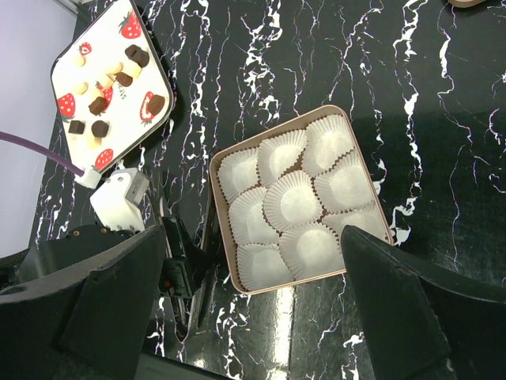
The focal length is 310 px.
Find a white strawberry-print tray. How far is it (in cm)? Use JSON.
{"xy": [118, 29], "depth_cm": 64.2}
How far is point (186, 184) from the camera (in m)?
0.49
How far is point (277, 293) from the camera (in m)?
0.40
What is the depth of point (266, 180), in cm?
40.0
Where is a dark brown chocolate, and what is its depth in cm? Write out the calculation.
Location: (155, 104)
Endpoints: (151, 113), (160, 96)
Span in the image = √((160 - 151)² + (113 - 96)²) = 19 px
Real span ≈ 3.5 cm
Distance = focal length × real span / span in the image = 310 × 3.5 / 19 = 57.1 cm
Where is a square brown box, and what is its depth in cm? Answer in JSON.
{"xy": [299, 123], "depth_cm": 38.5}
